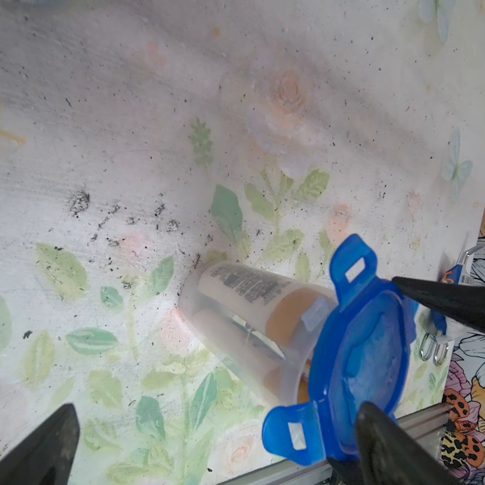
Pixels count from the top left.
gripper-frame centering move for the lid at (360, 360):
right by 7 centimetres, down by 2 centimetres
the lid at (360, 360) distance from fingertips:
8 centimetres
